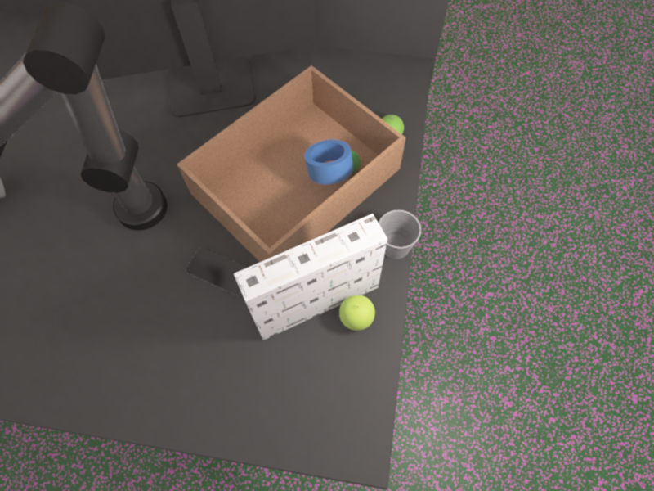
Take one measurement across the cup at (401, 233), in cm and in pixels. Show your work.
Real span: about 9.8 cm
Edge pixels: (397, 210), (405, 255)
Span in pixels = sqrt((405 - 397)^2 + (255 - 210)^2) = 46 px
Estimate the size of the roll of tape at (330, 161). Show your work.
Real span: about 9.6 cm
Edge pixels: (306, 165), (351, 158)
Span in pixels = sqrt((351 - 306)^2 + (165 - 158)^2) = 46 px
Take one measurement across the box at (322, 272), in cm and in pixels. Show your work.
Real span: about 26.3 cm
Edge pixels: (248, 306), (385, 244)
Span in pixels = sqrt((385 - 248)^2 + (306 - 244)^2) = 150 px
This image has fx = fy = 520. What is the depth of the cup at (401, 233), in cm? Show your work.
Distance = focal length * real span / span in pixels = 520 * 9.8 / 46 = 110.8 cm
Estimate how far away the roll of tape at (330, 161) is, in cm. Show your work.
Distance = focal length * real span / span in pixels = 520 * 9.6 / 46 = 108.5 cm
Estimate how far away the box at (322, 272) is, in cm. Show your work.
Distance = focal length * real span / span in pixels = 520 * 26.3 / 150 = 91.2 cm
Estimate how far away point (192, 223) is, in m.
1.192
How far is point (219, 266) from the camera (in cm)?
113.5
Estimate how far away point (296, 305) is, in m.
0.985
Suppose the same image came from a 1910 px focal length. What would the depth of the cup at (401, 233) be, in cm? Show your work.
Distance = focal length * real span / span in pixels = 1910 * 9.8 / 46 = 406.9 cm
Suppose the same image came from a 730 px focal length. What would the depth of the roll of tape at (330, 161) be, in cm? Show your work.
Distance = focal length * real span / span in pixels = 730 * 9.6 / 46 = 152.3 cm
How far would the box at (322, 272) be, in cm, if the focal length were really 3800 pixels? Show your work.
Distance = focal length * real span / span in pixels = 3800 * 26.3 / 150 = 666.3 cm
